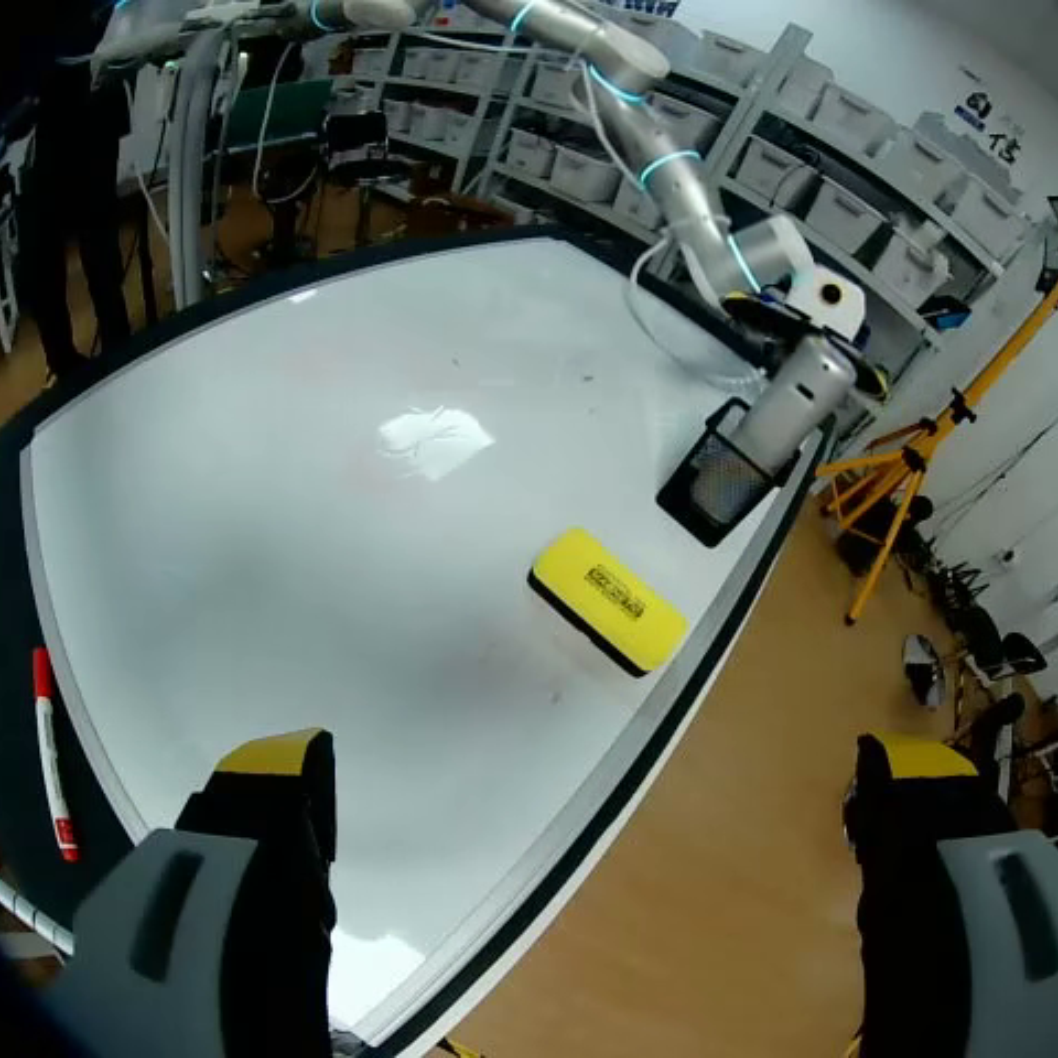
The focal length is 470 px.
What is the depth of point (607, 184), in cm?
168.6
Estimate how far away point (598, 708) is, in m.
0.289
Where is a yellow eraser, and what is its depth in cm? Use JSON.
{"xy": [596, 594], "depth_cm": 30.7}
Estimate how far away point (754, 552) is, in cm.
43.1
